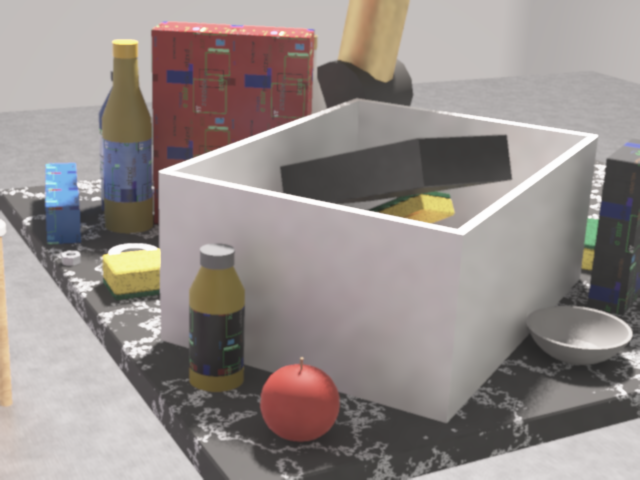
How far off is the box located at (62, 204) from whoever took this picture in m? Round it.
Answer: about 1.3 m
How far off is the bottle located at (127, 147) from whoever took this picture in m? Round it.
Answer: about 1.3 m
How far off is the nut located at (71, 258) from whoever took this picture in m? Round it.
Answer: about 1.2 m
How far off is the point at (590, 228) from whoever took this picture in m? Round it.
Answer: about 1.3 m
How far off is the point at (18, 117) from whoever took this picture in m? Round it.
Answer: about 5.4 m
